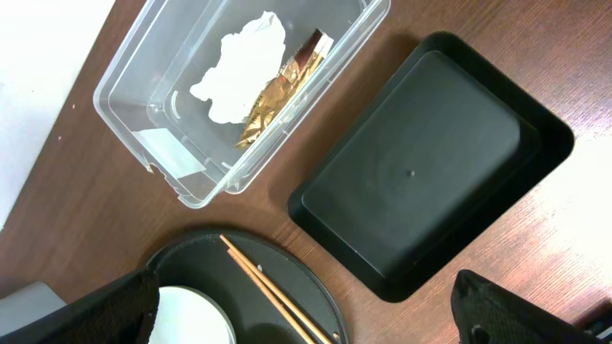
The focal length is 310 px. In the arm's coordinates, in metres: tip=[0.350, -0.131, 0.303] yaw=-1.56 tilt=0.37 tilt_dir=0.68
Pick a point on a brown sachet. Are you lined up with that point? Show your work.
Brown sachet: pixel (298, 70)
Going straight down, the gripper lands at: (362, 165)
Gap right in the image ≈ -0.075 m
Gap up in the image ≈ 0.115 m
Image right, in the arm's axes = (cos(yaw), sin(yaw)) = (cos(-1.56), sin(-1.56)) = (0.011, -1.000)
Image up, in the arm's axes = (-sin(yaw), cos(yaw)) = (1.000, 0.011)
Move = gap right × image right + gap up × image up = -0.075 × (0.011, -1.000) + 0.115 × (1.000, 0.011) = (0.114, 0.076) m
New position = tip + move = (0.350, -0.131) + (0.114, 0.076) = (0.464, -0.055) m
Length of the move = √(0.114² + 0.076²) = 0.137 m
Lined up (within 0.02 m)? 0.137 ≥ 0.02, so no
